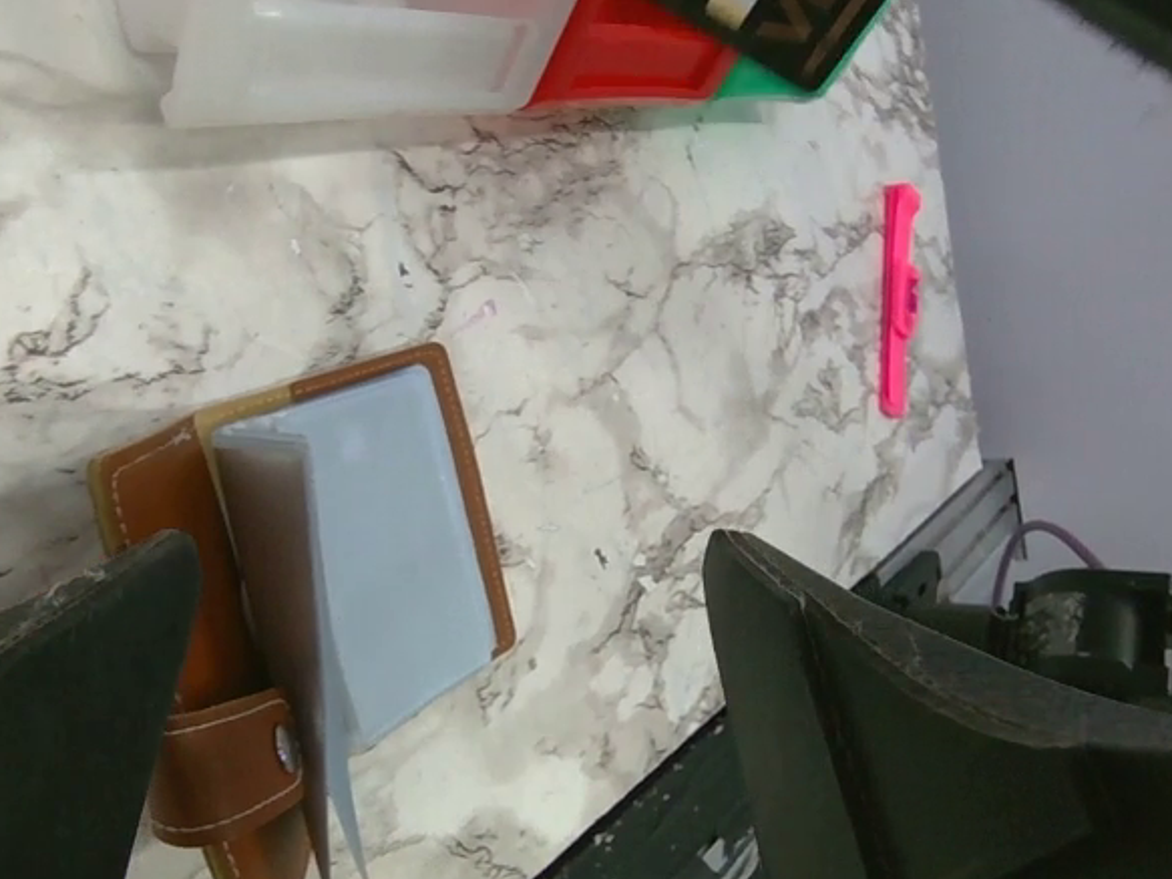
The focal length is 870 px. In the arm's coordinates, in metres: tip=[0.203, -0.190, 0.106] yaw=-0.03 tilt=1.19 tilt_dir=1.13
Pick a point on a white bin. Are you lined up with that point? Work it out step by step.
White bin: at (314, 33)
Going straight down, the gripper lands at: (281, 554)
Offset right in the image ≈ 0.000 m
Offset up in the image ≈ 0.118 m
Image right, in the arm's axes = (cos(yaw), sin(yaw)) = (cos(-0.03), sin(-0.03)) = (1.000, -0.030)
Image up, in the arm's axes = (-sin(yaw), cos(yaw)) = (0.030, 1.000)
Move = offset right · image right + offset up · image up = 0.000 · (1.000, -0.030) + 0.118 · (0.030, 1.000) = (0.004, 0.118) m
Target = tip + move = (0.203, -0.190) + (0.004, 0.118) = (0.207, -0.072) m
Distance to move = √(0.004² + 0.118²) = 0.118 m
Lined up (within 0.02 m)? 0.118 ≥ 0.02, so no
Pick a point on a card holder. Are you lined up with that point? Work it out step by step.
Card holder: at (342, 455)
Going straight down, the gripper lands at: (281, 554)
Offset right in the image ≈ 0.038 m
Offset up in the image ≈ 0.027 m
Image right, in the arm's axes = (cos(yaw), sin(yaw)) = (cos(-0.03), sin(-0.03)) = (1.000, -0.030)
Image up, in the arm's axes = (-sin(yaw), cos(yaw)) = (0.030, 1.000)
Move = offset right · image right + offset up · image up = 0.038 · (1.000, -0.030) + 0.027 · (0.030, 1.000) = (0.039, 0.026) m
Target = tip + move = (0.203, -0.190) + (0.039, 0.026) = (0.242, -0.164) m
Distance to move = √(0.039² + 0.026²) = 0.047 m
Lined up (within 0.02 m)? 0.047 ≥ 0.02, so no
